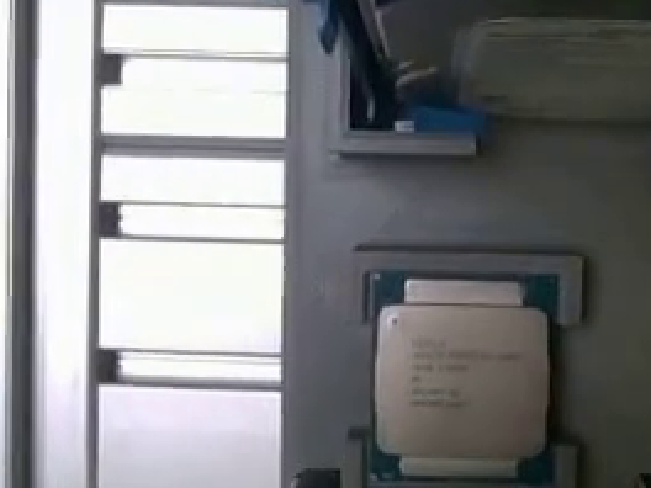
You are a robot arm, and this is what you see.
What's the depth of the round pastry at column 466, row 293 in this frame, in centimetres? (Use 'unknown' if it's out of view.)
unknown
Find the cpu and give the pixel. (Use 'unknown' if it's out of view.)
column 462, row 378
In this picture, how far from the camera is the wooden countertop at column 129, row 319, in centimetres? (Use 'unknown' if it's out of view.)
unknown
